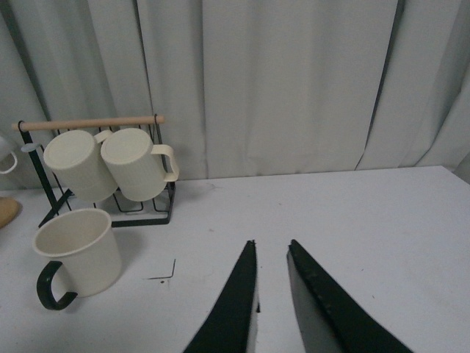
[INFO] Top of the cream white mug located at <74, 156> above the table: 17 cm.
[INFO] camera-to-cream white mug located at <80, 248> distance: 35 cm.
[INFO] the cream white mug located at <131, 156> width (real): 10 cm.
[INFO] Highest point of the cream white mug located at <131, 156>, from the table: 17 cm.
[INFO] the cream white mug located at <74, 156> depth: 42 cm.
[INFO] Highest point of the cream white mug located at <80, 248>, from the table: 9 cm.
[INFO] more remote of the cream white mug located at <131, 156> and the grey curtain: The grey curtain.
